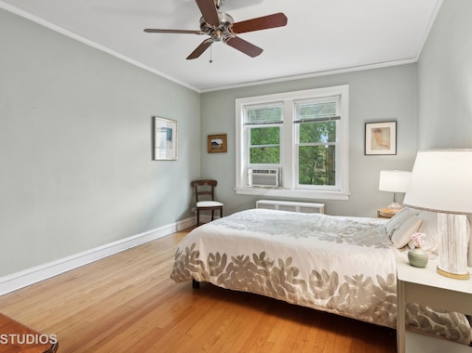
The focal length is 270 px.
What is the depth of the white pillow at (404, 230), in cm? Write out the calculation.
Edges: (421, 211), (392, 245)
Real size ~ 33.4 cm
Size in the image = sqrt((421 - 392)**2 + (245 - 211)**2) = 45 px
Distance from the camera = focal length * real size / size in the image = 270 * 33.4 / 45 = 200.4 cm
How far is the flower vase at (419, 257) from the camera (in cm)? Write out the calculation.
Edges: (407, 258), (428, 258)
Real size ~ 12.6 cm
Size in the image = 428 - 407 = 21 px
Distance from the camera = focal length * real size / size in the image = 270 * 12.6 / 21 = 162.0 cm
